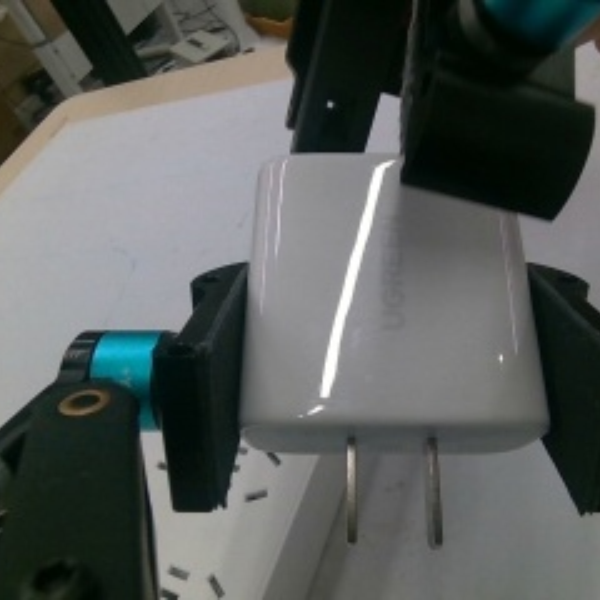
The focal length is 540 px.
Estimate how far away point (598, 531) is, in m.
0.167
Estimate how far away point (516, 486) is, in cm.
18.3
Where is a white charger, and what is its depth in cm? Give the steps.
Position in the image: (391, 363)
Edge pixels: (246, 350), (536, 350)
Size in pixels = 536 - 246 = 290 px
Real size ~ 4.8 cm
Depth = focal length * real size / size in pixels = 540 * 4.8 / 290 = 8.9 cm
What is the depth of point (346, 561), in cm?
18.3
